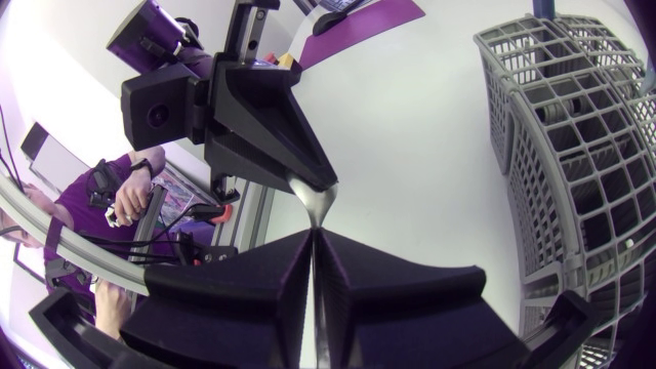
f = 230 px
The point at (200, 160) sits 125.6 centimetres from the camera.
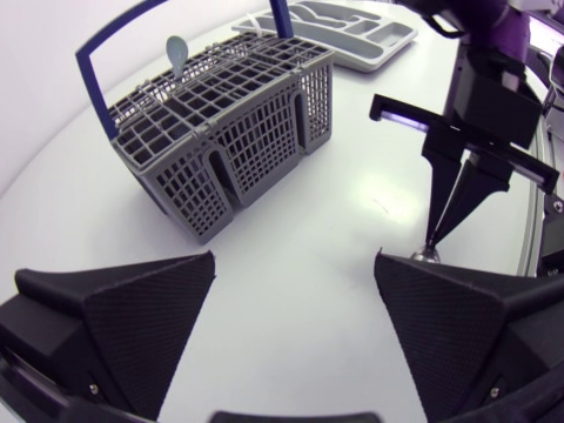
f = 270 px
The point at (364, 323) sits 20.4 centimetres from the camera.
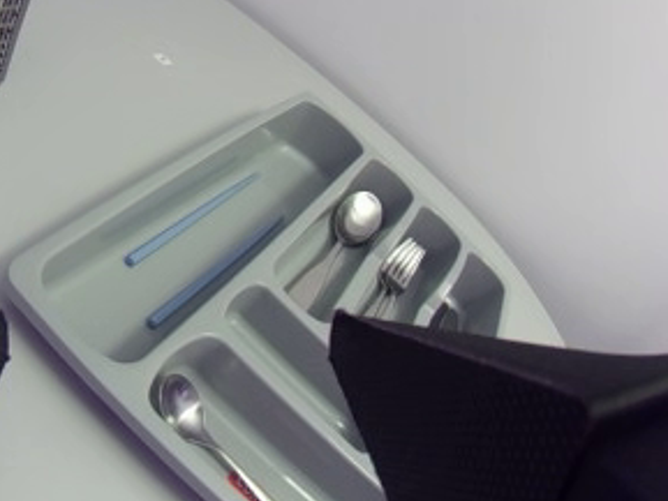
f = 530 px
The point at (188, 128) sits 44.3 centimetres from the camera.
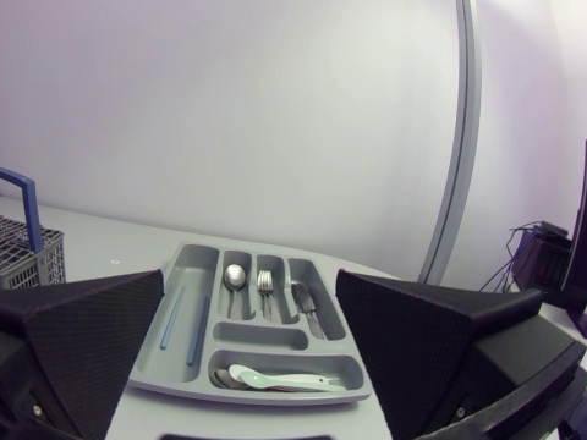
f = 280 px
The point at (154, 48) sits 60.4 centimetres from the camera.
